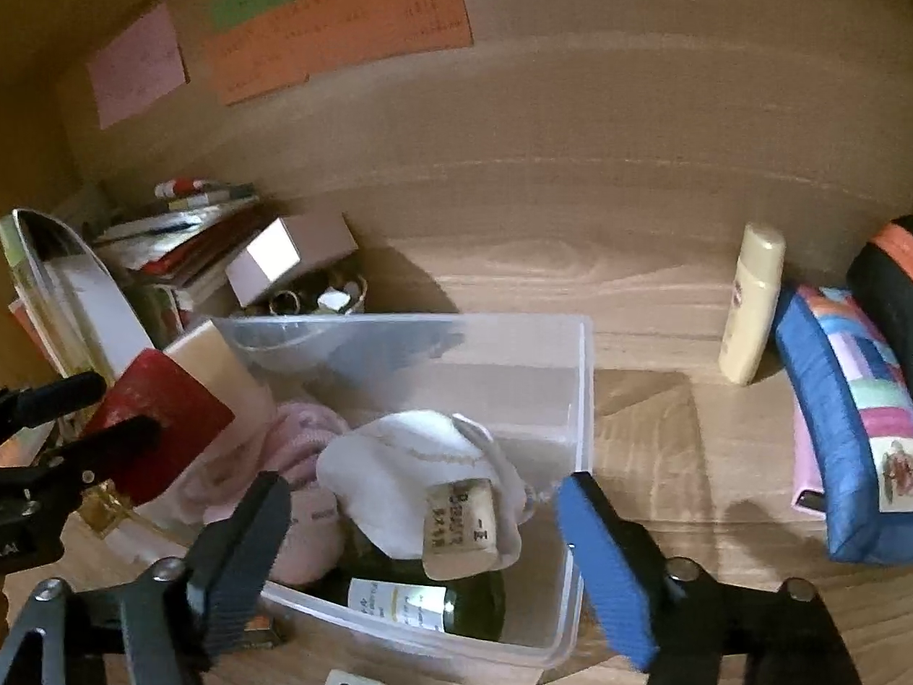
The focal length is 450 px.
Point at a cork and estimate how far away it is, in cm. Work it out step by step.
Location: (458, 527)
Edge pixels: (425, 532), (496, 527)
Size in pixels = sqrt((496 - 425)**2 + (532 - 527)**2) = 71 px
Real size ~ 2.3 cm
Depth = focal length * real size / size in pixels = 450 * 2.3 / 71 = 14.6 cm
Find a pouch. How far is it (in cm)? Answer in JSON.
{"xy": [187, 413], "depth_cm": 19.3}
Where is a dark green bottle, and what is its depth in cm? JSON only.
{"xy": [429, 605], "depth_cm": 13.3}
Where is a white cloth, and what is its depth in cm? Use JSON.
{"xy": [415, 464], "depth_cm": 17.7}
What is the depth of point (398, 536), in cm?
15.6
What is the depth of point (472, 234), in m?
0.303
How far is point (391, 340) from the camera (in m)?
0.248
